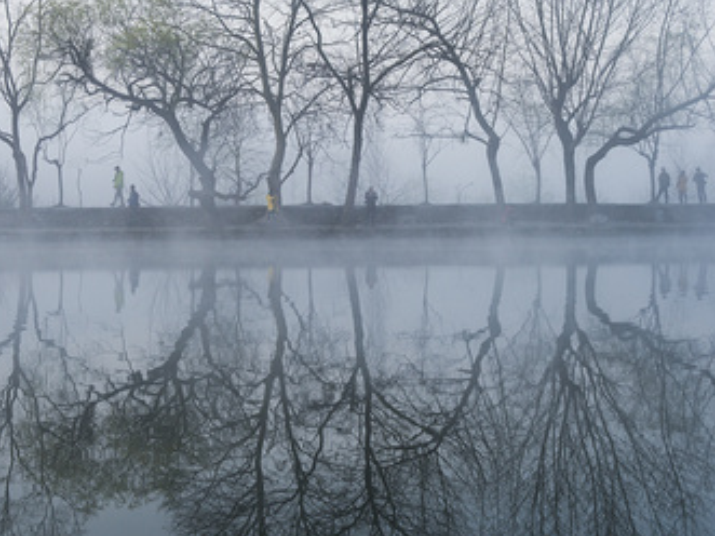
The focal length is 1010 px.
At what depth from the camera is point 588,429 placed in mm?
6036

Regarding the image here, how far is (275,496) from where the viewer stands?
4.96 meters

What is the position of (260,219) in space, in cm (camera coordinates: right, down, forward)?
(-324, -164, 3386)

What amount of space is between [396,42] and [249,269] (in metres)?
12.9

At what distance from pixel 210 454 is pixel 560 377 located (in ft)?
10.2

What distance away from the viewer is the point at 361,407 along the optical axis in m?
6.81

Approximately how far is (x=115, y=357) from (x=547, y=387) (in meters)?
3.96

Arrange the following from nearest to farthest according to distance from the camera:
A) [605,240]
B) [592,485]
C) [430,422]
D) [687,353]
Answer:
[592,485]
[430,422]
[687,353]
[605,240]

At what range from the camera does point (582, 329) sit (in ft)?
33.9

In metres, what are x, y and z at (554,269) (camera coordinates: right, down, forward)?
(3.86, 0.01, 19.88)

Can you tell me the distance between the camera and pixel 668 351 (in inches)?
351

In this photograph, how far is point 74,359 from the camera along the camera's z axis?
29.5 ft

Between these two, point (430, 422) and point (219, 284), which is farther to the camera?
point (219, 284)

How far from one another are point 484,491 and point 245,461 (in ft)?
4.42

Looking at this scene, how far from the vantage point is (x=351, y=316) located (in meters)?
11.9

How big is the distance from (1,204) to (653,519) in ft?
169

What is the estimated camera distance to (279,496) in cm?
495

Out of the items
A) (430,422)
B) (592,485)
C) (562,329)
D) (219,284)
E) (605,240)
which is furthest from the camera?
(605,240)

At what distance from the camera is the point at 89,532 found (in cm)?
456

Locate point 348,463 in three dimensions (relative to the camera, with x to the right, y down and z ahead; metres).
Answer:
(-0.04, 1.03, 5.45)

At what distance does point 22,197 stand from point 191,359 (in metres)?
34.4

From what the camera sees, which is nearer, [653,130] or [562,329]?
[562,329]

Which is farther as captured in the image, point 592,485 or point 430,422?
point 430,422
